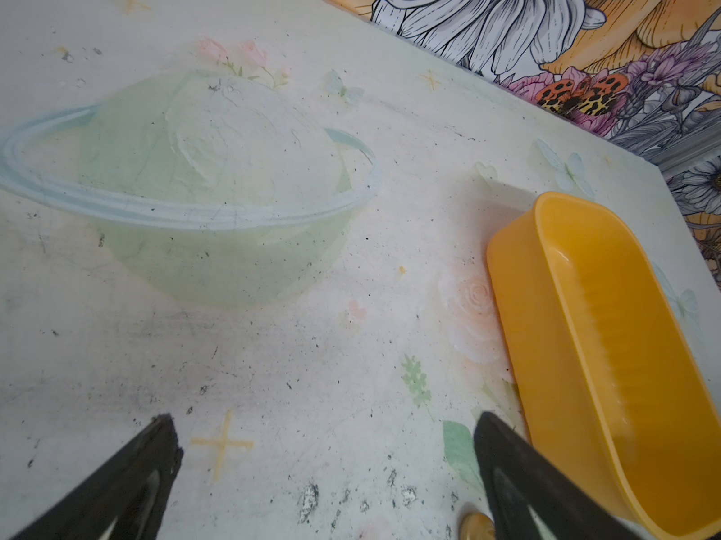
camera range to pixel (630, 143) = 667 mm.
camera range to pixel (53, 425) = 135 mm.
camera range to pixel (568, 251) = 379 mm.
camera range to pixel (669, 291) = 496 mm.
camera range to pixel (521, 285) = 277 mm.
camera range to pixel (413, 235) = 293 mm.
